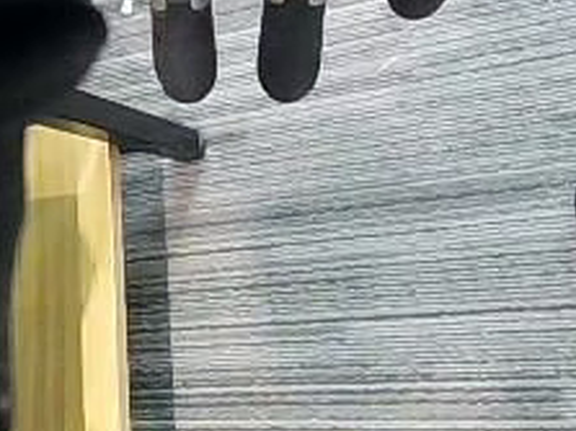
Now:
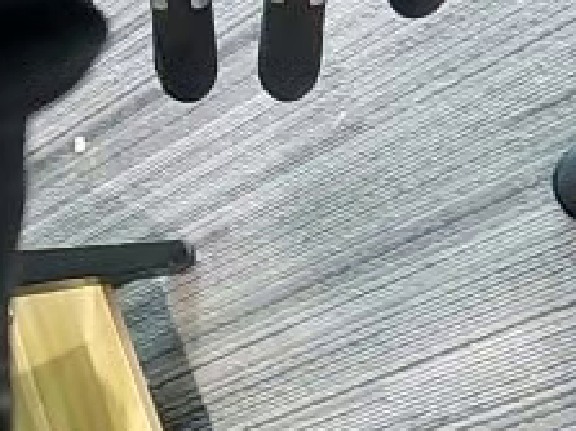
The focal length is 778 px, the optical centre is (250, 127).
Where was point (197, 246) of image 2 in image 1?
[210, 142]
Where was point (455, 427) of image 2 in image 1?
[400, 387]
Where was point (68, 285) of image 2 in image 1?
[78, 131]
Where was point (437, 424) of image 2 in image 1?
[384, 379]
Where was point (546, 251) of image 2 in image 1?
[545, 251]
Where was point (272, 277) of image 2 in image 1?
[270, 194]
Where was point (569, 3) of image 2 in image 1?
out of view
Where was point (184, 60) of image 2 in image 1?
on the gripper
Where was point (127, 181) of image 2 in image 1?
hidden
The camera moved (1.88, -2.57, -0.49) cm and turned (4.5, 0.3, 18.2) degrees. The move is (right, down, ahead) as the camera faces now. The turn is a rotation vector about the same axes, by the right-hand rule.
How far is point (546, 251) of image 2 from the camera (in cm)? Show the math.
Same point in image 1: (545, 251)
Lens distortion: small
Corrected for the turn = (545, 251) rotated by (-4.5, -0.3, -18.2) degrees = (577, 214)
Parallax in y = 214 - 251 = -37 px
Pixels from centre = 214 - 127 = 87 px
Depth = (focal length × move down - pixels from centre × move ahead) / parallax = (778 × (-2.57) - 87 × (-0.49)) / (-37) = (-1999.46 - (-42.63)) / (-37) = -1956.83 / (-37) = 52.9 cm
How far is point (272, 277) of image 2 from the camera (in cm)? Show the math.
Same point in image 1: (270, 194)
Lens distortion: small
Corrected for the turn = (270, 194) rotated by (-4.5, -0.3, -18.2) degrees = (296, 246)
Parallax in y = 246 - 277 = -31 px
Pixels from centre = 246 - 127 = 119 px
Depth = (focal length × move down - pixels from centre × move ahead) / parallax = (778 × (-2.57) - 119 × (-0.49)) / (-31) = (-1999.46 - (-58.31)) / (-31) = -1941.15 / (-31) = 62.6 cm
